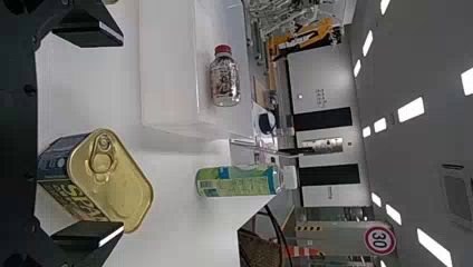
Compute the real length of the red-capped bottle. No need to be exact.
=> around 137 mm
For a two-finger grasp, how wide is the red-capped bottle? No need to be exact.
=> around 63 mm
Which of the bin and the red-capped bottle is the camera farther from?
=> the red-capped bottle
